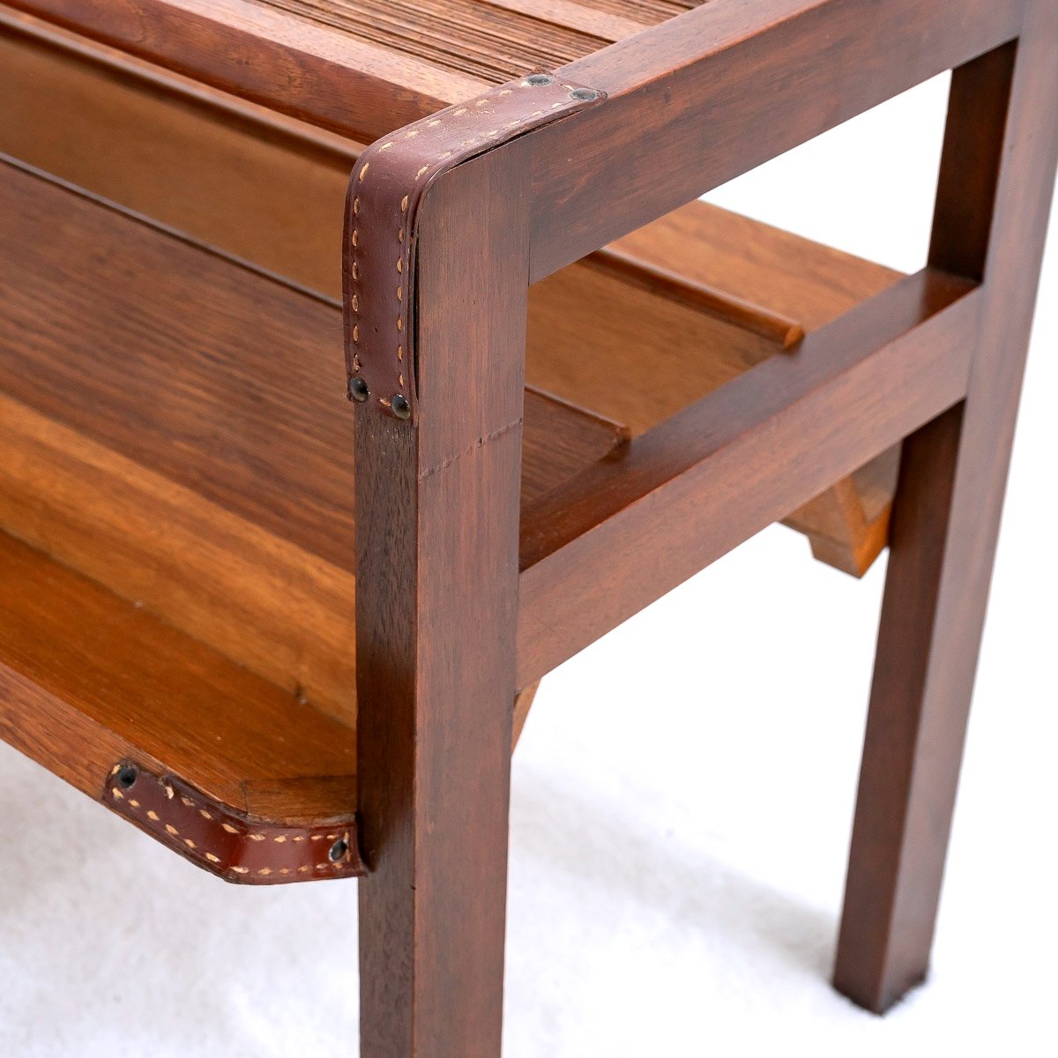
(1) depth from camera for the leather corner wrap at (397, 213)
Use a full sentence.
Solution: Along the camera's viewing axis, the leather corner wrap at (397, 213) is 843 mm out.
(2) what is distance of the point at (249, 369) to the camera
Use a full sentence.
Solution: The camera is separated from the point at (249, 369) by 1126 mm.
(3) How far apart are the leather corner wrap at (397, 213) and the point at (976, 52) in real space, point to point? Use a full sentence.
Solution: The distance from the leather corner wrap at (397, 213) to the point at (976, 52) is 303 mm.
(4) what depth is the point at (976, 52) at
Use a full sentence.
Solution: The point at (976, 52) sits 1044 mm from the camera.
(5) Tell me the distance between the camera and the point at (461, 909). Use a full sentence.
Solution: From the viewpoint of this photo, the point at (461, 909) is 987 mm away.
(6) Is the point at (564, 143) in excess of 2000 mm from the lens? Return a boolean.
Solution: False
